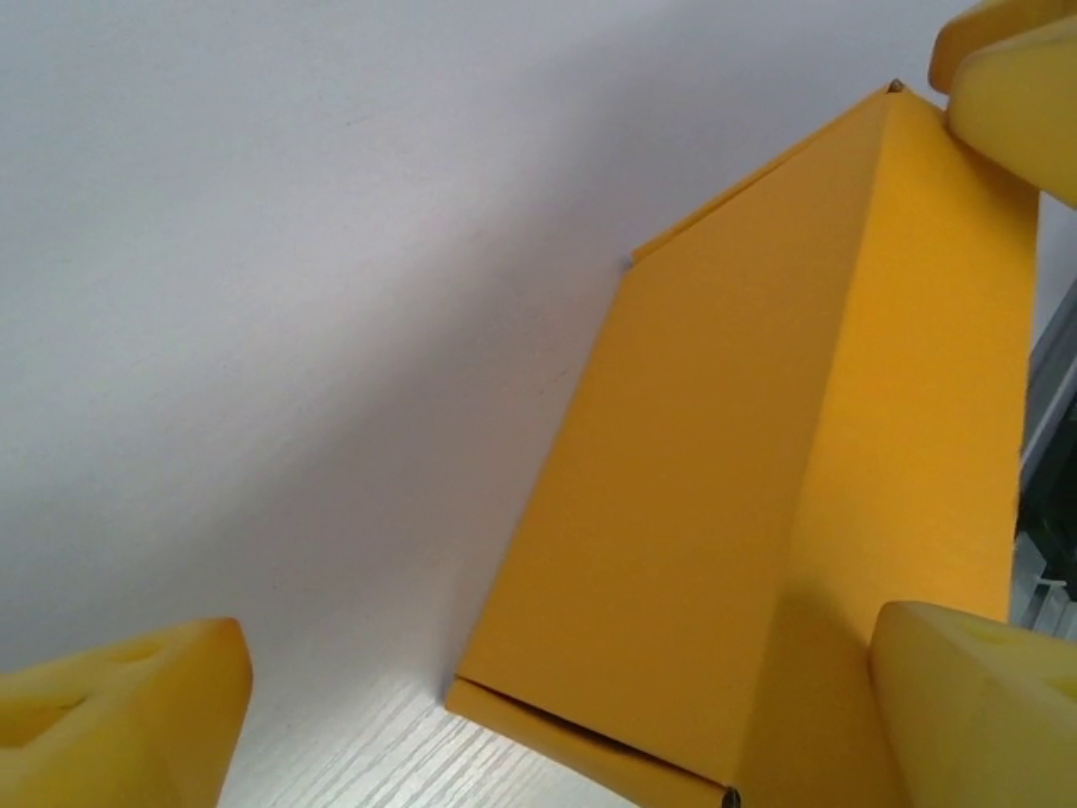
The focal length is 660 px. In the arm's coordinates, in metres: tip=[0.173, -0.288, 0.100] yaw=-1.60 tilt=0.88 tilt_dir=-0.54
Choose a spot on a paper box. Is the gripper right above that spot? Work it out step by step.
Paper box: at (724, 507)
Where the gripper would land: (370, 622)
Offset right in the image ≈ 0.032 m
Offset up in the image ≈ 0.021 m
Image right, in the arm's axes = (cos(yaw), sin(yaw)) = (cos(-1.60), sin(-1.60)) = (-0.029, -1.000)
Image up, in the arm's axes = (-sin(yaw), cos(yaw)) = (1.000, -0.029)
Move = offset right × image right + offset up × image up = 0.032 × (-0.029, -1.000) + 0.021 × (1.000, -0.029) = (0.020, -0.033) m
Goal = tip + move = (0.173, -0.288) + (0.020, -0.033) = (0.193, -0.321) m
Length of the move = √(0.020² + (-0.033)²) = 0.039 m
Lined up (within 0.02 m)? 0.039 ≥ 0.02, so no
